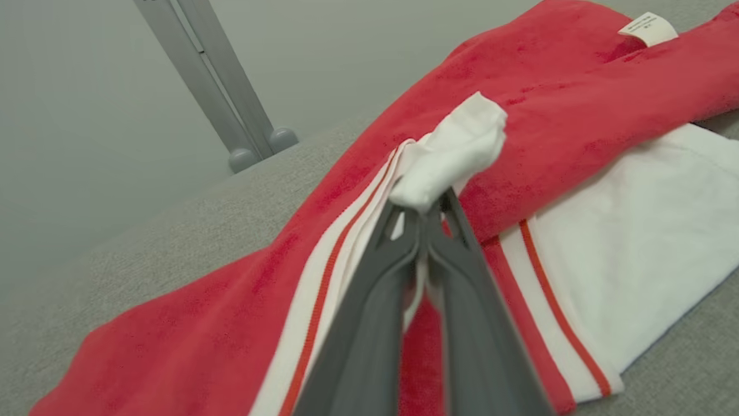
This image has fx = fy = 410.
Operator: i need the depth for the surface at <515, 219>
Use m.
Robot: Close to 0.172 meters.
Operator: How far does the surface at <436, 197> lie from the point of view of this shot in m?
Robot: About 0.086 meters from the camera.
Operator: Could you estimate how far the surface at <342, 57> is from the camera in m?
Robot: Roughly 0.633 meters from the viewpoint.
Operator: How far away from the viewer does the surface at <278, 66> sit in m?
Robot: 0.598 meters from the camera.
